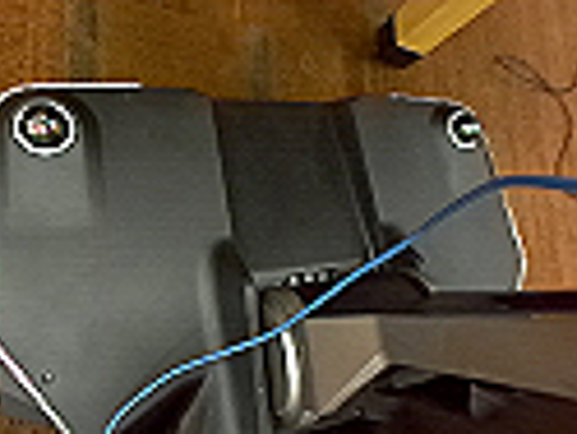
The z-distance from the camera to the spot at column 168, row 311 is forty centimetres.
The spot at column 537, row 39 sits one hundred fifteen centimetres from the camera.
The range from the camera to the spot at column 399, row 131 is fifty-seven centimetres.
